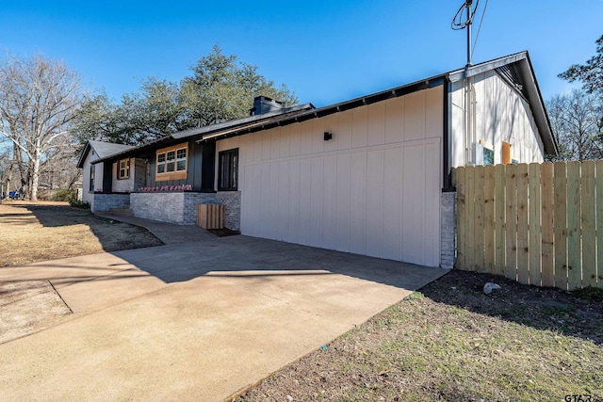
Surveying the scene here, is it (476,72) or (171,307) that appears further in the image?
(476,72)

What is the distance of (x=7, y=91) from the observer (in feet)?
79.0

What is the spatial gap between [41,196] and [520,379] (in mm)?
34811

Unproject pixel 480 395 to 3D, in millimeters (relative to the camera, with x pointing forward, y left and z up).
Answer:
(1865, -1120, -1217)

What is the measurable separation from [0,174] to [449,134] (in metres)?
43.4

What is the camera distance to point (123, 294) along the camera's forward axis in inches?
148

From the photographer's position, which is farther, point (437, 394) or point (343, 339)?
point (343, 339)

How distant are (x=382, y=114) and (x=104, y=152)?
1889 centimetres

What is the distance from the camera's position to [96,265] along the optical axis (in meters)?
5.33

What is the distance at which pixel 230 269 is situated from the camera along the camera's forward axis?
5074mm

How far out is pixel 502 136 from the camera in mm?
7992

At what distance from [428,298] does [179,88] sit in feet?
86.5

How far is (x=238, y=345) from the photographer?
8.13 ft

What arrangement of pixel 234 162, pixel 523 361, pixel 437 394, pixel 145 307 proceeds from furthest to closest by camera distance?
pixel 234 162
pixel 145 307
pixel 523 361
pixel 437 394

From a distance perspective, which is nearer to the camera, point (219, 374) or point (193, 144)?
point (219, 374)

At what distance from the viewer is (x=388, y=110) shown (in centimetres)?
616

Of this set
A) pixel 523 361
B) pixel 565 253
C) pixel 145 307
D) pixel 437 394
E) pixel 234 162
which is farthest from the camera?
pixel 234 162

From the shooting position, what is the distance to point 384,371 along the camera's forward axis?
213 centimetres

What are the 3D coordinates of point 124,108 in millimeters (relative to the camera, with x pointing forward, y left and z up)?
(23375, 13816, 7221)

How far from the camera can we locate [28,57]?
24266mm

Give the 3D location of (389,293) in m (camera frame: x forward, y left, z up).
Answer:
(3.91, -1.15, -1.21)

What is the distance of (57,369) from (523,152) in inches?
465

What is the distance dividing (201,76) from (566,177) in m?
28.3
